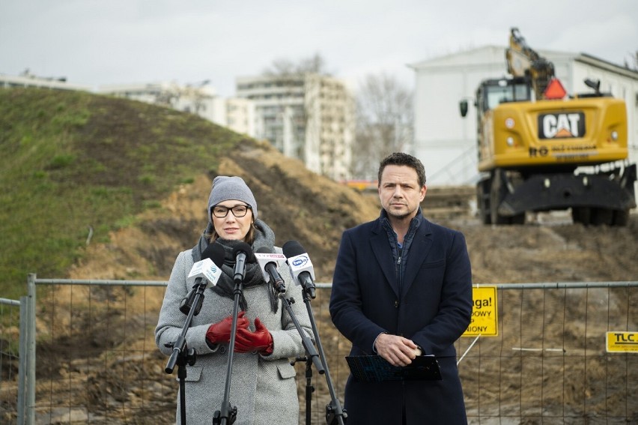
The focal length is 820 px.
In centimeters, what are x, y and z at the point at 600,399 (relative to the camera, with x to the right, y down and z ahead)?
(291, 194, 851)

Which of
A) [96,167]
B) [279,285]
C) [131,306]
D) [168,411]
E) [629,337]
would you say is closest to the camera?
[279,285]

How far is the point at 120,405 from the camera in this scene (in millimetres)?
8633

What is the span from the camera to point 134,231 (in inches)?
587

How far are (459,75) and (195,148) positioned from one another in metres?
30.8

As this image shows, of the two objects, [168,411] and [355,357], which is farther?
[168,411]

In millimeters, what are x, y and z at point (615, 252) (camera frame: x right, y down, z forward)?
(6130, 819, 16953)

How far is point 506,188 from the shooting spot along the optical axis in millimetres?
19172

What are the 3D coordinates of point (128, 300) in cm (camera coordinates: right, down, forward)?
(-289, 133, 1246)

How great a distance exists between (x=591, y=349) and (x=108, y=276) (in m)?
7.47

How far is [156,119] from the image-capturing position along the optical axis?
20781mm

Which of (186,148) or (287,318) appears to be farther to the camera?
(186,148)

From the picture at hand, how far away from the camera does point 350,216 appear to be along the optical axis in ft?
59.8

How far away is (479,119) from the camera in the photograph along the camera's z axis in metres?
22.4

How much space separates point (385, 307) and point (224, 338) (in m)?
0.94

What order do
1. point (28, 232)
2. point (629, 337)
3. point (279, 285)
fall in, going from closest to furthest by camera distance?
point (279, 285) → point (629, 337) → point (28, 232)

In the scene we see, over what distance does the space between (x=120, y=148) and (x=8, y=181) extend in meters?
2.56

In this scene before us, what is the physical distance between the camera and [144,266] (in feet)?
45.9

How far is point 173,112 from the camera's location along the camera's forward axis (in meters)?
22.0

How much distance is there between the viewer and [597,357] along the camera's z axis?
9977 mm

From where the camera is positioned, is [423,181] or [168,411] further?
[168,411]

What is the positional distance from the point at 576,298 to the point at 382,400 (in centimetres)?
1008

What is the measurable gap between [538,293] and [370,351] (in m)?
10.4
